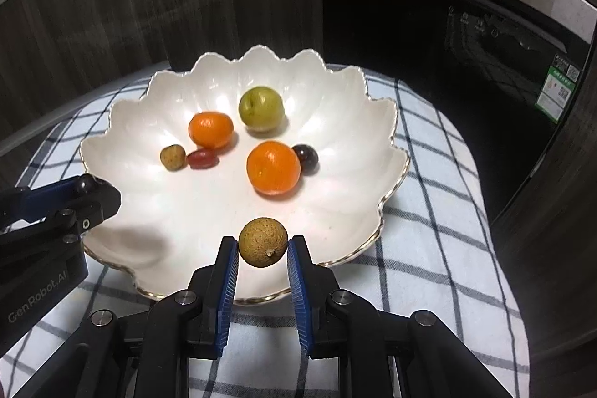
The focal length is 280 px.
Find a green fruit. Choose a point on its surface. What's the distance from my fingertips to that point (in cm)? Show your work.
Where the fingertips would meet: at (264, 246), depth ≈ 12.9 cm
Green fruit: at (262, 106), depth ≈ 27.2 cm
Ahead = object depth - fingertip depth = 27.2 - 12.9 = 14.3 cm
Right of the fingertips ≈ -0.1 cm
Down from the fingertips ≈ -9.8 cm
Total distance = sqrt(ahead^2 + right^2 + down^2) = sqrt(14.3^2 + (-0.1)^2 + (-9.8)^2) = 17.3 cm
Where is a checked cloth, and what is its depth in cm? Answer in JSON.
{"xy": [264, 394], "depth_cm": 14.0}
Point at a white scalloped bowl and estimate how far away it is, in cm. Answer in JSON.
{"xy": [170, 224], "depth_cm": 23.7}
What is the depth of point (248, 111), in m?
0.277
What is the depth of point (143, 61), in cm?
58.1
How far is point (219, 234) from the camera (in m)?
0.225
